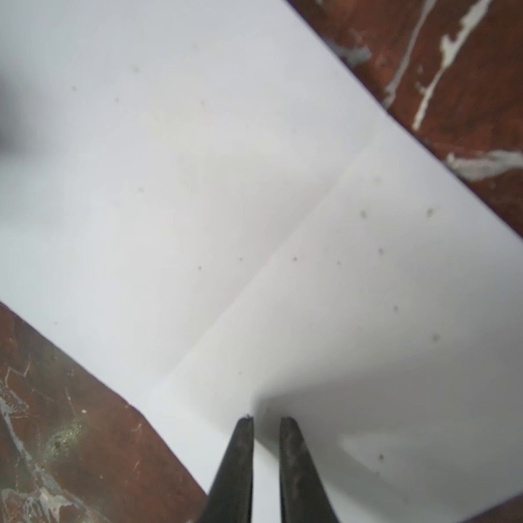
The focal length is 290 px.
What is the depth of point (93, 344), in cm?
11.6
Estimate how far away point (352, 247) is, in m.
0.08
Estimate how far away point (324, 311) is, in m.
0.08
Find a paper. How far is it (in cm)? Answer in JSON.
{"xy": [199, 209], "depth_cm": 8.6}
